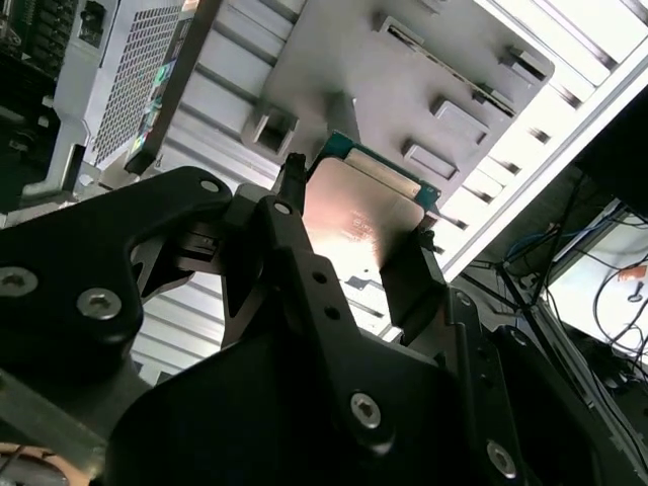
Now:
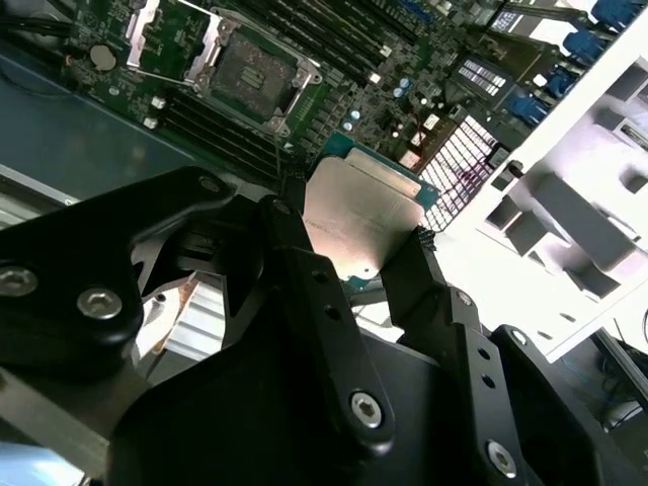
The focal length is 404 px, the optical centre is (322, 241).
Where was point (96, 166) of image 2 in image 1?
out of view
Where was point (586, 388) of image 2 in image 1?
hidden
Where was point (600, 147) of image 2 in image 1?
[387, 59]
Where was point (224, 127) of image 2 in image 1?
out of view
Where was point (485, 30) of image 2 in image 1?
out of view
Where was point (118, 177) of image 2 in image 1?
out of view
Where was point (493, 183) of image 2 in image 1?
[80, 35]
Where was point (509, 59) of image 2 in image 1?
out of view
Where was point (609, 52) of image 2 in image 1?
out of view
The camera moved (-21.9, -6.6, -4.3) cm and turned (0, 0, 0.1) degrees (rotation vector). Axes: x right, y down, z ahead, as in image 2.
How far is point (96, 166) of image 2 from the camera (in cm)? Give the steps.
In image 1: out of view, so can't triangulate
Estimated depth ≈ 28.9 cm
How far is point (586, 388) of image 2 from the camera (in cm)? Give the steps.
In image 1: hidden, so can't triangulate
Estimated depth ≈ 197.3 cm
